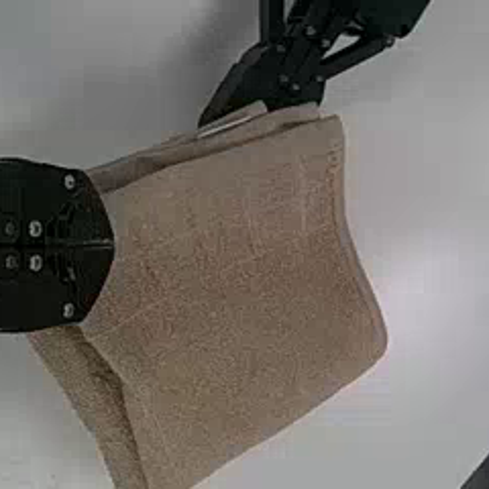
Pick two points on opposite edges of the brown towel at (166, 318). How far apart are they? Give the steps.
Actual span ≈ 19.1 cm
Endpoints: (47, 366), (352, 244)
Span in pixels = √((352 - 47)² + (366 - 244)²) = 328 px
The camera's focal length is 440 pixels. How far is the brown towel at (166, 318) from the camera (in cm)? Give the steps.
Distance = focal length × actual span / span in pixels = 440 × 19.1 / 328 = 25.6 cm
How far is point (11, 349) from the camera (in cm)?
23.8
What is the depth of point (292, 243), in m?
0.271
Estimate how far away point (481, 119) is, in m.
0.394
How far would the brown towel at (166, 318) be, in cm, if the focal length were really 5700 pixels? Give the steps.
Distance = focal length × actual span / span in pixels = 5700 × 19.1 / 328 = 331.9 cm
